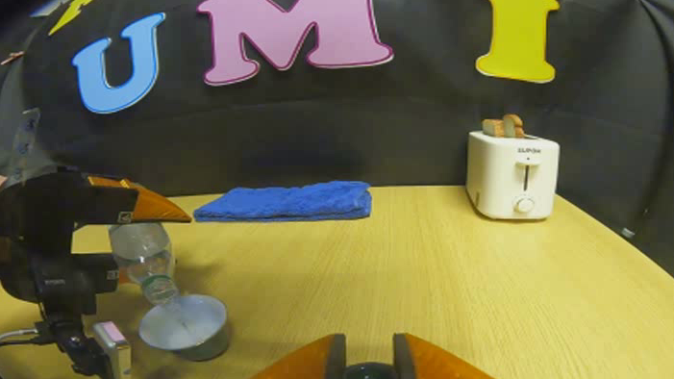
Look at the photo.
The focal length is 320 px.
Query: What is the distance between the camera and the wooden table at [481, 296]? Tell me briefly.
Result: Approximately 28.4 centimetres.
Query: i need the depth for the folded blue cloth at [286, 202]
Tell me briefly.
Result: Close to 59.7 centimetres.
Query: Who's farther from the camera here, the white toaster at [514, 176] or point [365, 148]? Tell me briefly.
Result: Point [365, 148] is farther.
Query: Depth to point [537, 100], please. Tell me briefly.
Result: Close to 53.4 centimetres.
